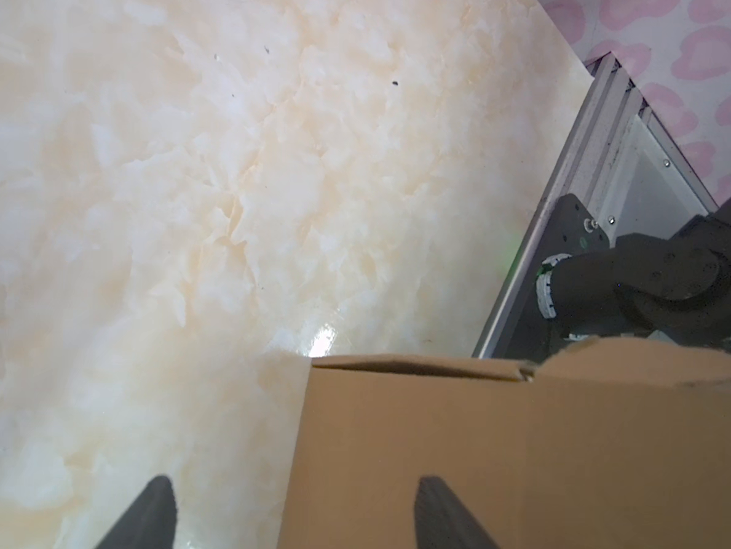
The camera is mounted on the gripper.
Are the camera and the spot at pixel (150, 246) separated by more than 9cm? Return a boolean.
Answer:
True
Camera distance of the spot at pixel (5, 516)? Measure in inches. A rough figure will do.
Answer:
7
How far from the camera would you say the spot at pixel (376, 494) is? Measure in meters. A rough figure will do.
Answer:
0.18
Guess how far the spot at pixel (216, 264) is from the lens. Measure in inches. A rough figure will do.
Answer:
9
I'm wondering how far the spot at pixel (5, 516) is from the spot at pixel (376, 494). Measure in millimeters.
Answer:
168
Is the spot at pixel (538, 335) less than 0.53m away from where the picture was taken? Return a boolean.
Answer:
True
